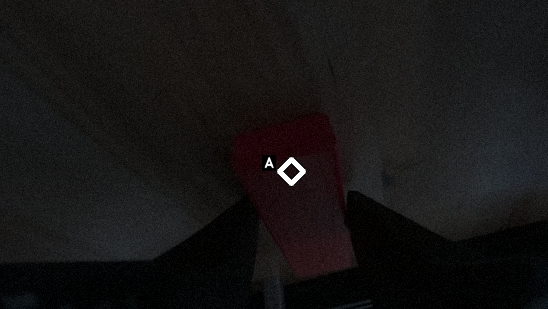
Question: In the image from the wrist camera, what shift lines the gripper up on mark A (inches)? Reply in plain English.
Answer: Shift 0.3 inches left and 0.9 inches up.

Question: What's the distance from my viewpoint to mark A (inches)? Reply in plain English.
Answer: About 3.1 inches from the camera.

